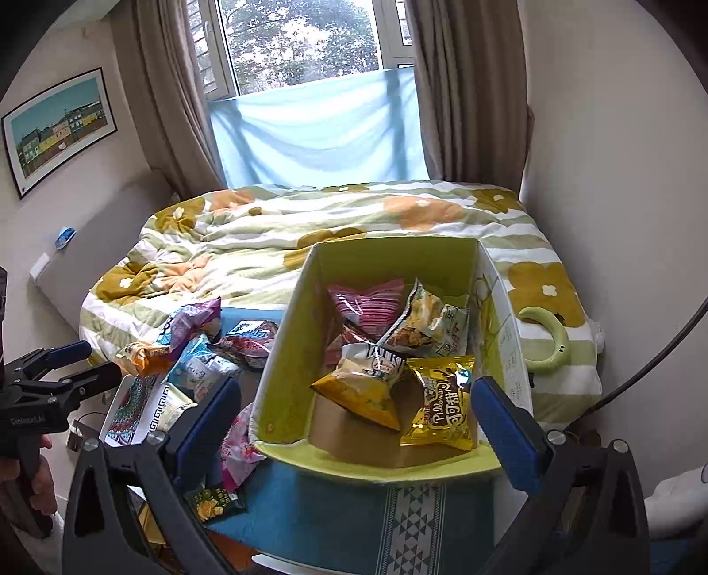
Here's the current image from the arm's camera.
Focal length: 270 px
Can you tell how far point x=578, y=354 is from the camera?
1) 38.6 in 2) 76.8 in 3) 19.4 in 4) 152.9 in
3) 19.4 in

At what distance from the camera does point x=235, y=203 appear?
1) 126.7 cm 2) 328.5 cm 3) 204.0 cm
1) 126.7 cm

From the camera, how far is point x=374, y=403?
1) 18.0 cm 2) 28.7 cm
2) 28.7 cm

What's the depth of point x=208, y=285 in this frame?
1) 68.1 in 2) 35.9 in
2) 35.9 in

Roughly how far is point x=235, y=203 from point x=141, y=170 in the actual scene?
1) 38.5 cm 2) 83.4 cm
2) 83.4 cm

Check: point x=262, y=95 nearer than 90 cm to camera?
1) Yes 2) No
2) No

